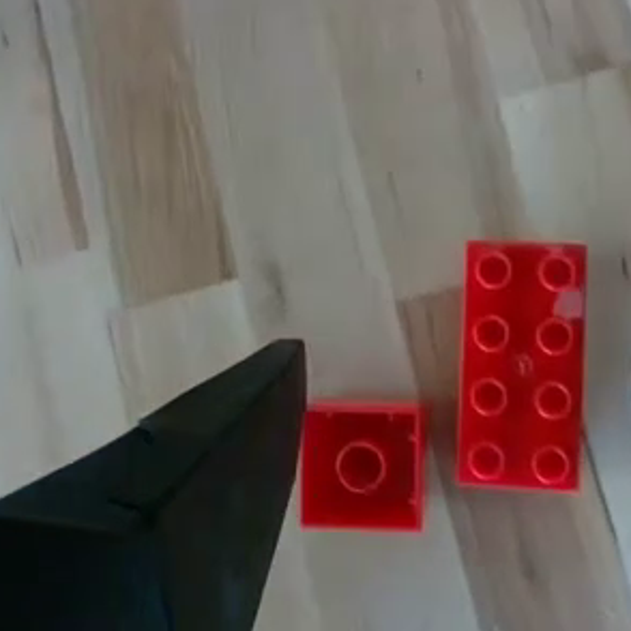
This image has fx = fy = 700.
A box must be placed so both the long eight-stud red brick near x=522, y=363 and the small one-stud red brick near x=363, y=468 are to its left in the image. Which one should it sit just beside, the long eight-stud red brick near x=522, y=363 or the small one-stud red brick near x=363, y=468? Answer: The long eight-stud red brick.
To spot the long eight-stud red brick near x=522, y=363 near the beginning of an edge-to-edge sweep of the photo, should the sweep begin at the right or left edge? Answer: Right.
